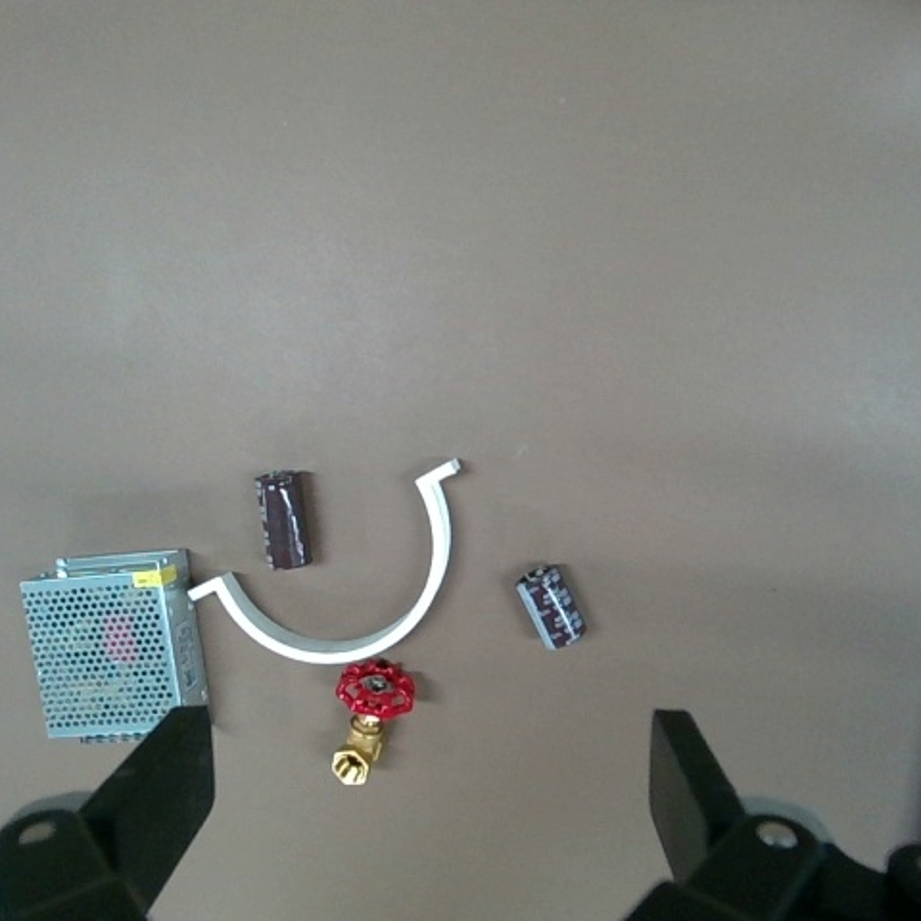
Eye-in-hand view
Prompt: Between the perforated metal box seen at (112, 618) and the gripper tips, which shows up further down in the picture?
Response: The gripper tips

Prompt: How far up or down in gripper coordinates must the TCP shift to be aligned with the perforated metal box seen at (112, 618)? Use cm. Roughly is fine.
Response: Down 6 centimeters

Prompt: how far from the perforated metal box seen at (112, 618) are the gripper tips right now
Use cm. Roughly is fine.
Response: 39 centimeters

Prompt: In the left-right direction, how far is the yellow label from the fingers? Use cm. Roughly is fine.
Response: Left 20 centimeters

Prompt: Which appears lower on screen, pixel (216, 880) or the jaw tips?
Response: Pixel (216, 880)

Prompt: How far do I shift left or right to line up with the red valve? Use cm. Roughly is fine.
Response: Left 6 centimeters

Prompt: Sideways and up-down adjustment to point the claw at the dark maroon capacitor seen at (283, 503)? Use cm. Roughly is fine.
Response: Left 12 centimeters, up 1 centimeter

